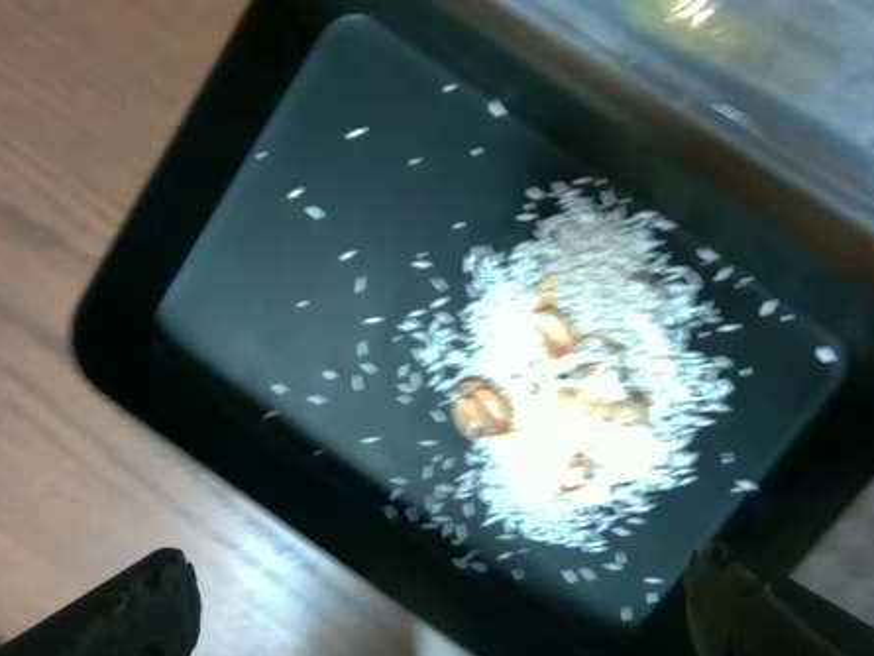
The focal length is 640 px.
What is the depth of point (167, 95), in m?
0.270
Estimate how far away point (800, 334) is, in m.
0.251
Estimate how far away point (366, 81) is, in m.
0.257
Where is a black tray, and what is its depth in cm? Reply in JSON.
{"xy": [189, 360], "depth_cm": 28.0}
